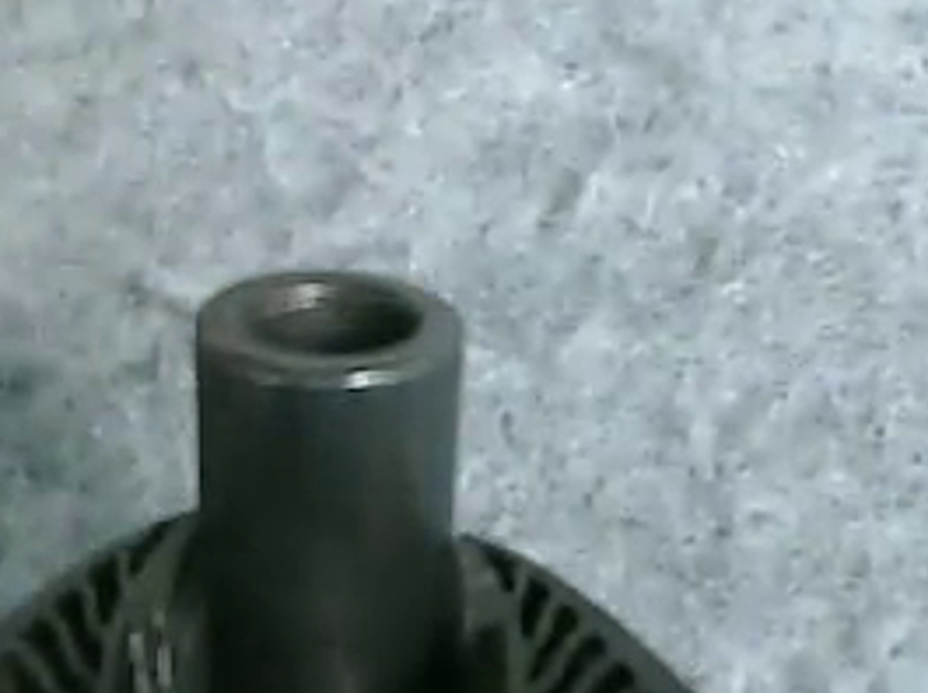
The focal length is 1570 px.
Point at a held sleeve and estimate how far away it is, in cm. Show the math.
Position in the image: (323, 477)
Edges: (204, 539), (453, 539)
Size in the image = 453 − 204 = 249 px
Real size ≈ 1.8 cm
Distance from the camera = focal length × real size / size in the image = 1570 × 1.8 / 249 = 11.3 cm
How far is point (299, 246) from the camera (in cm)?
19.9
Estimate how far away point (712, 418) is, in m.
0.189
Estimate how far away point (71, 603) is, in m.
0.114
